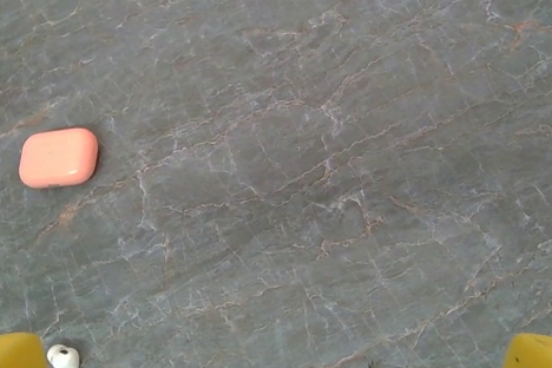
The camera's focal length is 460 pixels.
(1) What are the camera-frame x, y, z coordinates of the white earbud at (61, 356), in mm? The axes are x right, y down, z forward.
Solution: (-134, 111, 290)
